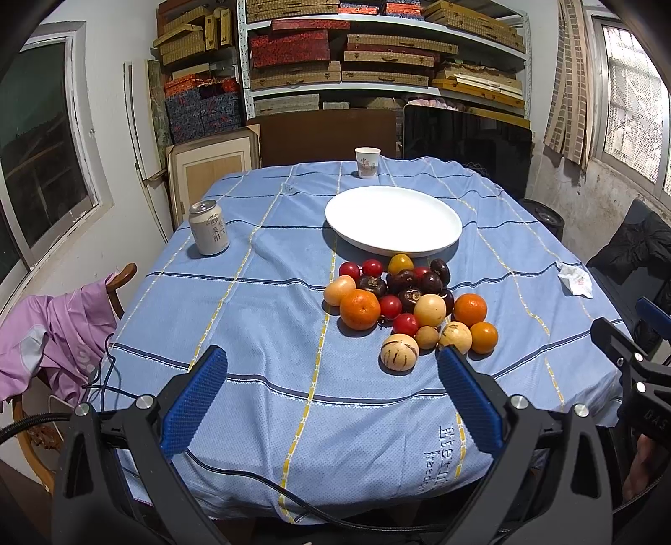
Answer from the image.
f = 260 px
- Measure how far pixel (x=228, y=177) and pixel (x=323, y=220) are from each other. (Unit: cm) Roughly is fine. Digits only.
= 47
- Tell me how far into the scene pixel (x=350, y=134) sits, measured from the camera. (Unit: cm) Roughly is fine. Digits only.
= 138
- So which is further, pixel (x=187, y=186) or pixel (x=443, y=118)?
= pixel (x=187, y=186)
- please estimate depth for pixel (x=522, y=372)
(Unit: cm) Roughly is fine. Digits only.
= 22
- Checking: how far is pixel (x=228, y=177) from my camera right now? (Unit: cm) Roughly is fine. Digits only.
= 78
